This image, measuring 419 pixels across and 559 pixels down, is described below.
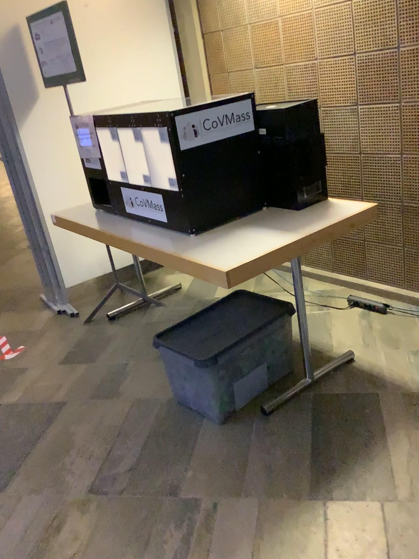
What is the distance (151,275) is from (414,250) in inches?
70.5

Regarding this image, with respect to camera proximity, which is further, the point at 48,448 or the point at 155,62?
the point at 155,62

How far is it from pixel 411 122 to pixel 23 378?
2.39 meters

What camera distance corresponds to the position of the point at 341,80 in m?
2.78

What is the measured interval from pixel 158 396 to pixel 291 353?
65 cm

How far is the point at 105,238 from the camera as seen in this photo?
8.29 ft

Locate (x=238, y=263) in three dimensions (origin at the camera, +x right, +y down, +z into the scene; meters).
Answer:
(0.10, -0.06, 1.88)

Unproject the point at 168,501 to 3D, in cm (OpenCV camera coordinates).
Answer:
(-15, 79, 189)

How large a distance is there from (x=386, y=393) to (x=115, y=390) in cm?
126

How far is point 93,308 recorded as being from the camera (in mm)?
3554

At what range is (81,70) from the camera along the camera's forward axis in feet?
9.94

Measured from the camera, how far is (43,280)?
357 cm

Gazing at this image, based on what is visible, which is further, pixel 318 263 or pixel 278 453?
pixel 318 263

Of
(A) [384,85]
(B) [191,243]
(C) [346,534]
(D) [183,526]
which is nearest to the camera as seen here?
(C) [346,534]

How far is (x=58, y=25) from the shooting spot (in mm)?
2828

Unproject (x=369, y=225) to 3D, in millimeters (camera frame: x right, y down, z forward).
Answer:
(881, -297, 2913)

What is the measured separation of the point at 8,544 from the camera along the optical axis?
1.83m

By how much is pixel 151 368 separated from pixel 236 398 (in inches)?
24.3

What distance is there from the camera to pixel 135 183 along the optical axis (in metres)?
2.43

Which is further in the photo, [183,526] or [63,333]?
[63,333]

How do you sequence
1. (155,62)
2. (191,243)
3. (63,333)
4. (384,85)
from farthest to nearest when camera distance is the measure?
(155,62) → (63,333) → (384,85) → (191,243)

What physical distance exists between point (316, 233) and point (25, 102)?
2.13 metres

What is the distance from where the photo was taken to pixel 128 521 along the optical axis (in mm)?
1834
